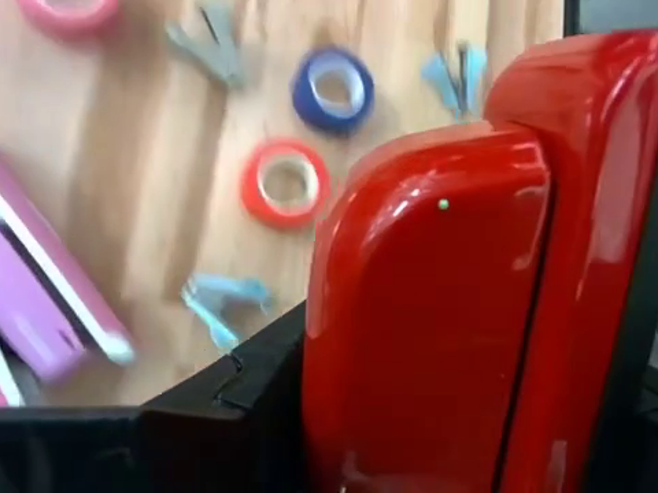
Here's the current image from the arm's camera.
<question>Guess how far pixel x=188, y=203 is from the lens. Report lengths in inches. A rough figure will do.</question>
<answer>13 inches.</answer>
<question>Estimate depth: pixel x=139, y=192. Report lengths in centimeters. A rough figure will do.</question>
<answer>33 centimeters.</answer>
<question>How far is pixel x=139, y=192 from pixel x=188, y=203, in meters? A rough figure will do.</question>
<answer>0.03 meters.</answer>
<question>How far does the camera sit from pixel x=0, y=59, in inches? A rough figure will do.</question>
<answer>12 inches.</answer>
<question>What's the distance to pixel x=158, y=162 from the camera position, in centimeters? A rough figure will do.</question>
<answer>33 centimeters.</answer>
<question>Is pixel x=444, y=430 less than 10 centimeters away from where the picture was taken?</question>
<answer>Yes.</answer>
